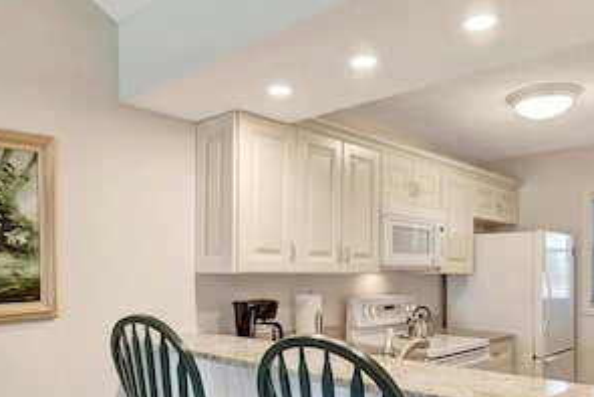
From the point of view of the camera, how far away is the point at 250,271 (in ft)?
8.36

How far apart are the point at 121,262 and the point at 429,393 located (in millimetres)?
1590

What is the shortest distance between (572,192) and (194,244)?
3.44 metres

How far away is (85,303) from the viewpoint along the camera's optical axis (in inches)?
88.9

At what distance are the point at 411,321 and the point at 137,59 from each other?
2.56 meters

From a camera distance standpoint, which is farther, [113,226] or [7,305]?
[113,226]

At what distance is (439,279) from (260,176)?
2.52 meters

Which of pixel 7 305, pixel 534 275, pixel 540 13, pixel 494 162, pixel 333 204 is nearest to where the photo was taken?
pixel 540 13

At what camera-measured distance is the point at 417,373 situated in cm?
161

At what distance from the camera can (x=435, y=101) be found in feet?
11.2

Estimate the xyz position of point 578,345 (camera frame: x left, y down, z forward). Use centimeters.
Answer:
(-236, 126, 437)

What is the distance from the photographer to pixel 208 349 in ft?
6.96

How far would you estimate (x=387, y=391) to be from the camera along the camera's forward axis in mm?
1058

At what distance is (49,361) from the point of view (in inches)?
83.6

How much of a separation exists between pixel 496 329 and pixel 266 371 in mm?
3418

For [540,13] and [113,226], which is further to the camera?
[113,226]

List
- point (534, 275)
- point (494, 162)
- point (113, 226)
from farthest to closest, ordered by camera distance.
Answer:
point (494, 162) → point (534, 275) → point (113, 226)

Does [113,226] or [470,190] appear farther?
[470,190]

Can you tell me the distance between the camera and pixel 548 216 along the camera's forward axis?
4.72 m

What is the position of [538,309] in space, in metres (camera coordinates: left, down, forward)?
(-1.80, 0.85, 3.92)

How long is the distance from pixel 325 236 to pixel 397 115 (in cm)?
115

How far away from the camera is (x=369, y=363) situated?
1.09 meters

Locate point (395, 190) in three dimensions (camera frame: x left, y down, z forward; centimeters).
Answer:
(-66, -3, 364)
